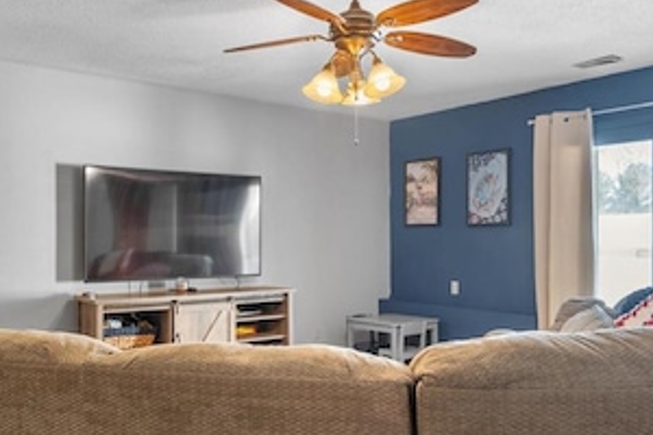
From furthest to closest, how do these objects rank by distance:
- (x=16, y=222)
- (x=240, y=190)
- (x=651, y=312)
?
(x=240, y=190) → (x=16, y=222) → (x=651, y=312)

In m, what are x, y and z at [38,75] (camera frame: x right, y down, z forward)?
(-1.83, -0.90, 4.31)

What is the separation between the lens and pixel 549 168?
492 centimetres

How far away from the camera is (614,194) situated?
4757 millimetres

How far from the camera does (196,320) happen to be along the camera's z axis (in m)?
4.53

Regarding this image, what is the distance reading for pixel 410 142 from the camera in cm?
608

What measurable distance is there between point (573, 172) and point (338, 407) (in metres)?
3.84

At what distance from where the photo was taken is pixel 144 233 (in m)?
4.59

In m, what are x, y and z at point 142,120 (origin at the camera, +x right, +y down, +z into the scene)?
(-1.29, -0.67, 4.77)

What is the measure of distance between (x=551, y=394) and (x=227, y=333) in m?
3.54

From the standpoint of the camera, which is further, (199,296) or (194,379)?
(199,296)

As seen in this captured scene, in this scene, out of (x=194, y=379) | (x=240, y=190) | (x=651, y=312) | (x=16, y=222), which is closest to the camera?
(x=194, y=379)

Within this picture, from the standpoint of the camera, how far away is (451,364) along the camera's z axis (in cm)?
136

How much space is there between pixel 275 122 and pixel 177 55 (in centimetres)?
153

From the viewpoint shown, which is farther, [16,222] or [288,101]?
[288,101]

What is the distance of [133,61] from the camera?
4.21 meters

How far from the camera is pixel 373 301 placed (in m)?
6.12

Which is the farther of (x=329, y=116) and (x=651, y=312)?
(x=329, y=116)

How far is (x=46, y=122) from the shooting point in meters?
4.33

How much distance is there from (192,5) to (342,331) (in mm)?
3405

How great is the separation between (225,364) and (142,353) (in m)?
0.22

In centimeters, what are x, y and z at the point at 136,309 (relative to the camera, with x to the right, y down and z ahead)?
(-123, 60, 435)

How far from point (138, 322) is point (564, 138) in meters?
3.13
